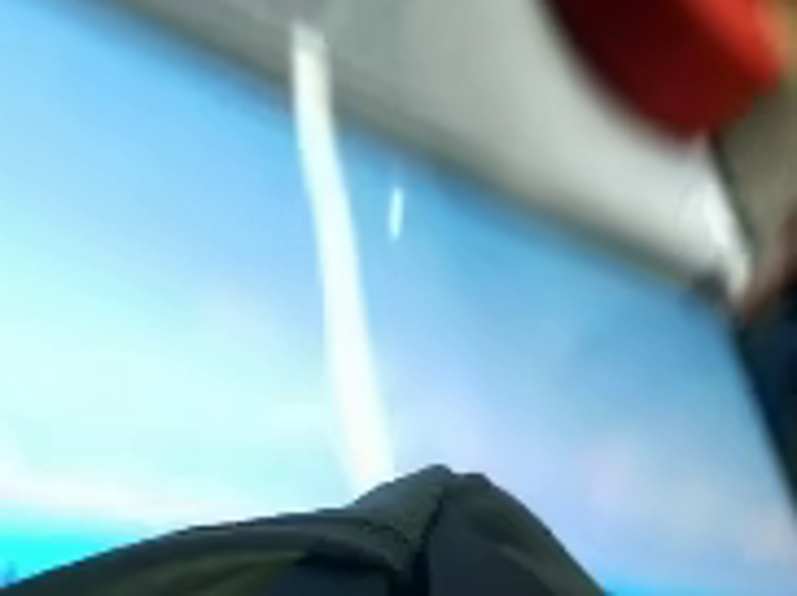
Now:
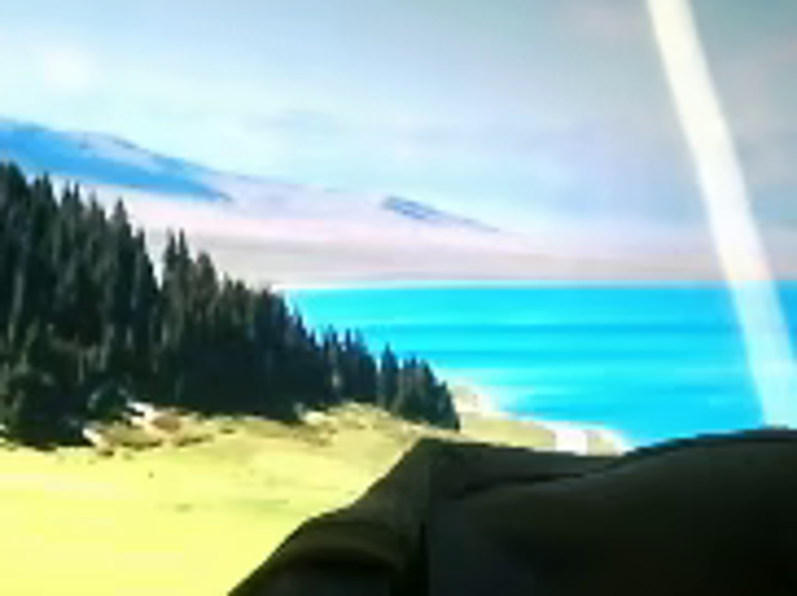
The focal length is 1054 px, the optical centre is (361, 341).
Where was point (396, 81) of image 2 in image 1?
[51, 343]
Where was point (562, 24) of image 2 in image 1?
[191, 321]
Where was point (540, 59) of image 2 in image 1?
[170, 344]
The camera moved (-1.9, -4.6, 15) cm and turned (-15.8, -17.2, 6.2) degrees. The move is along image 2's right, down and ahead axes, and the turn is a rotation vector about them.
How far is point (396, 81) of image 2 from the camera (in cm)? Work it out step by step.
Same point in image 1: (51, 343)
Lens distortion: small
Without the rotation = (51, 343) rotated by (15.8, 17.2, -6.2) degrees = (358, 66)
Disparity in x = 358 - 396 = -38 px
Pixels from centre = 358 - 361 = -3 px
Depth = (focal length × move right - pixels from centre × move ahead) / disparity = (1054 × (-1.9) - (-3) × 15) / (-38) = (-2002.6 - (-45)) / (-38) = -1957.6 / (-38) = 51.5 cm
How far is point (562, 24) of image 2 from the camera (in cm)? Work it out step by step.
Same point in image 1: (191, 321)
Lens distortion: small
Without the rotation = (191, 321) rotated by (15.8, 17.2, -6.2) degrees = (493, 22)
Disparity in x = 493 - 562 = -69 px
Pixels from centre = 493 - 361 = 132 px
Depth = (focal length × move right - pixels from centre × move ahead) / disparity = (1054 × (-1.9) - 132 × 15) / (-69) = (-2002.6 - 1980) / (-69) = -3982.6 / (-69) = 57.7 cm
